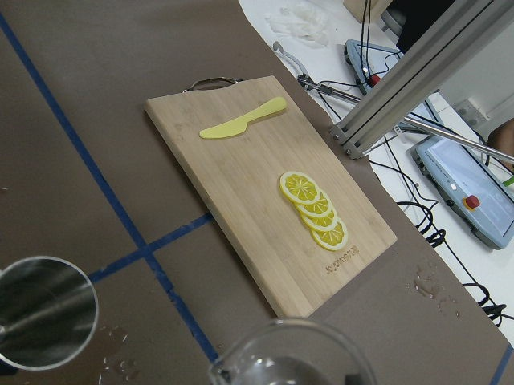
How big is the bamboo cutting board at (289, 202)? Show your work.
Physical span ≈ 32.1 cm
Opposite edges: (215, 90), (343, 285)
Span in pixels = √((343 − 215)² + (285 − 90)²) = 233 px
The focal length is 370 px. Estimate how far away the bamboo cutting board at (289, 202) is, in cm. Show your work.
Distance from the camera = focal length × physical span ÷ span in pixels = 370 × 32.1 ÷ 233 = 51.0 cm
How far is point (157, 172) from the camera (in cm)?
44.5
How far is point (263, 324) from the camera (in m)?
0.41
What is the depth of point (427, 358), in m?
0.48
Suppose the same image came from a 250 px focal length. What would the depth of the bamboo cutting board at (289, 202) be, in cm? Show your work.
Distance from the camera = focal length × physical span ÷ span in pixels = 250 × 32.1 ÷ 233 = 34.4 cm
